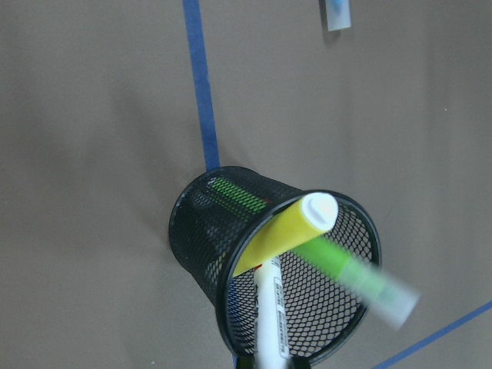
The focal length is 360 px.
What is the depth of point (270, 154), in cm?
25.2
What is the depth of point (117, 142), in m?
0.21
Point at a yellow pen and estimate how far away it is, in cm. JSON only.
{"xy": [280, 234], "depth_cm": 16.0}
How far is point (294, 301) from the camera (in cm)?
22.5
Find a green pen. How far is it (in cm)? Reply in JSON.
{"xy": [338, 265], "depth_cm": 17.0}
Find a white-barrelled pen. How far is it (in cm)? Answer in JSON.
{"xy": [270, 324], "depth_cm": 17.0}
